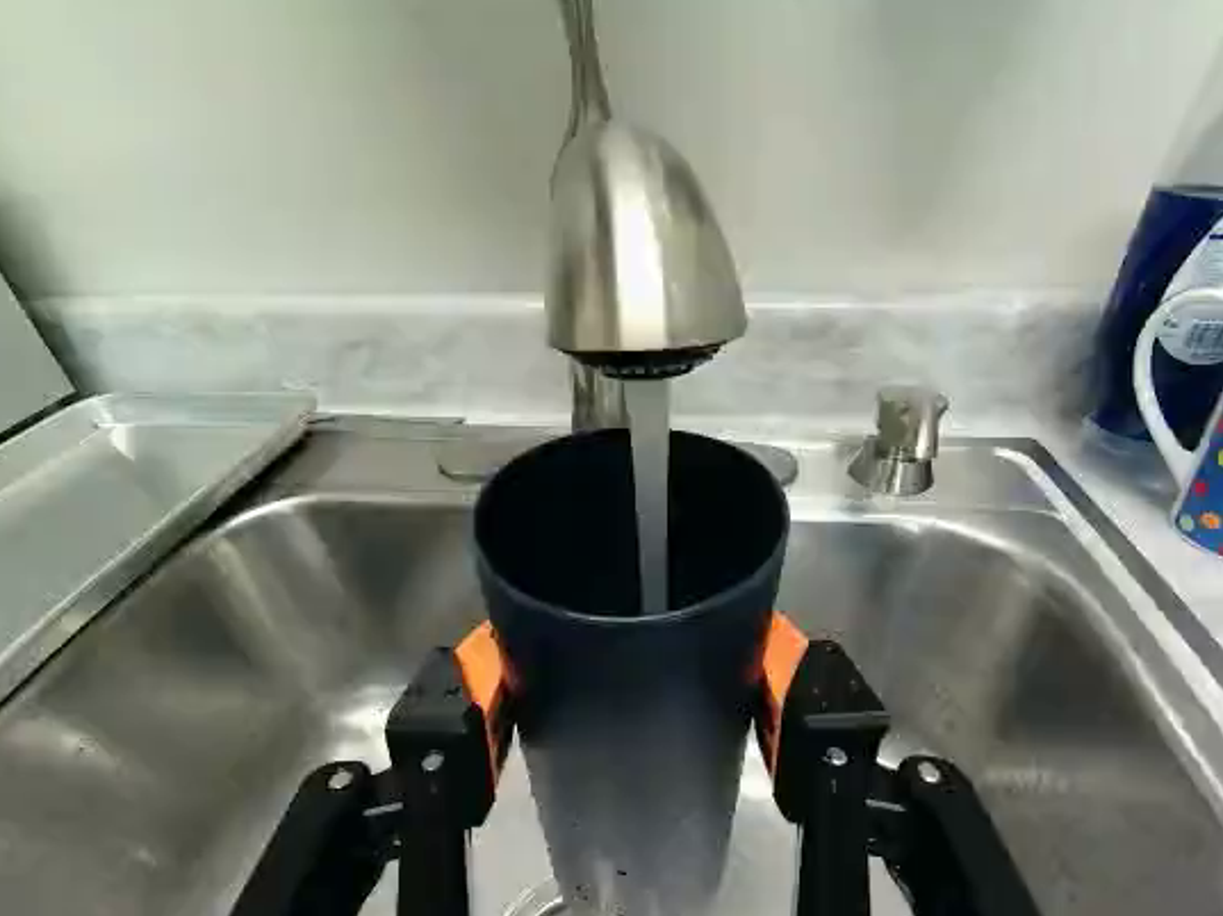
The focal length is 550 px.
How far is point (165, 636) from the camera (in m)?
0.327
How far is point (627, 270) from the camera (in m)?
0.131
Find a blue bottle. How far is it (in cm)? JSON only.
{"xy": [1160, 247], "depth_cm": 30.9}
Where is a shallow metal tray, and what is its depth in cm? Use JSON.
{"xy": [87, 536], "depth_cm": 36.7}
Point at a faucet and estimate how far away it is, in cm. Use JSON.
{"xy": [643, 238], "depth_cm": 13.2}
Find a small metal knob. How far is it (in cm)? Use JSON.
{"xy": [903, 438], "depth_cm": 35.3}
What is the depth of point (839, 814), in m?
0.111
